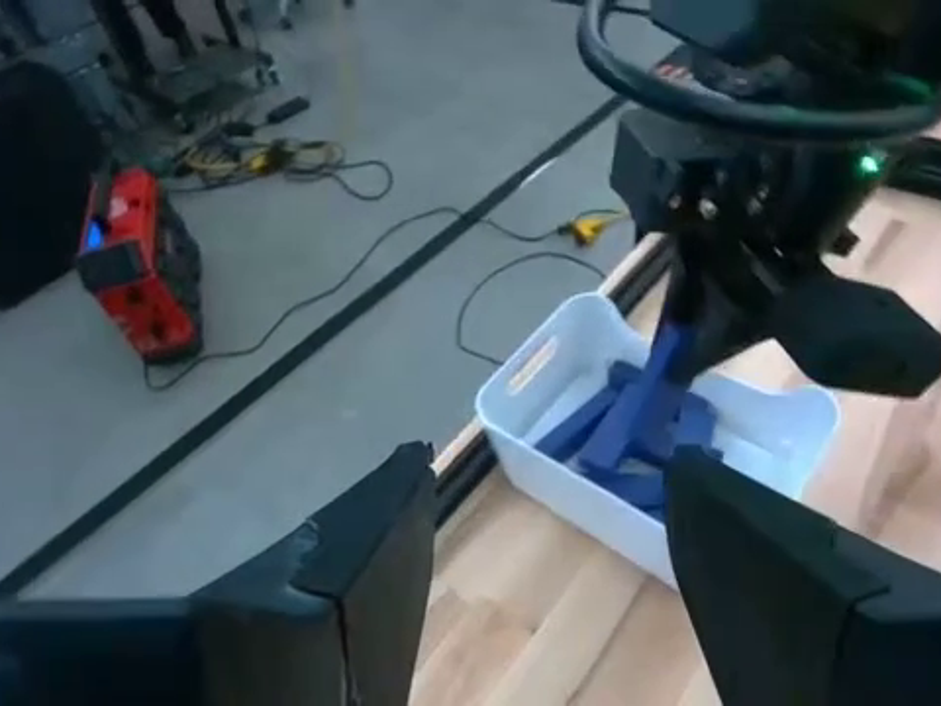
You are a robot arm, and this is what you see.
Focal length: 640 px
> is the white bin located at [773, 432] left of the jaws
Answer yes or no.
No
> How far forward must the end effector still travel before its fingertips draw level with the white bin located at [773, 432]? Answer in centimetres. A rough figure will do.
29 centimetres ahead.
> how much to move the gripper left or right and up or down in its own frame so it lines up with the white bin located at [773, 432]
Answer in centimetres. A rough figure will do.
It's 18 centimetres right and 14 centimetres down.
